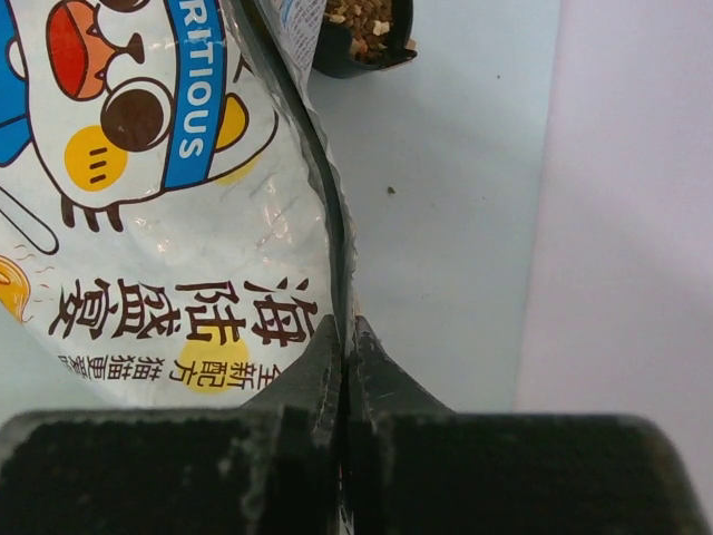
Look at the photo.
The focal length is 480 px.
Input: Please give distance of the point at [689, 411] from the point at [104, 300]. [centimetres] Leave out the unit.
Output: 64.8
Input: How far away does the point at [104, 300] sit from the point where this was shot? [centimetres] Leave out the unit.
Output: 17.4
Input: What distance is the point at [685, 360] from the camera at? [centimetres] Leave out the unit.
Output: 57.8
Input: Which is farther from the spot the photo was taken from, the point at [10, 395] or the point at [676, 285]?
Output: point at [676, 285]
Input: From the camera's viewpoint, is the point at [689, 411] closer in than the point at [513, 262]? Write 1 for yes and 0 for no.
Output: 1
Input: What distance separates the point at [645, 247] from the camera? [centimetres] Leave out the unit.
Output: 62.4
Input: How far from the point at [676, 285] is the point at [513, 262]? [centimetres] Leave out the unit.
Output: 20.0
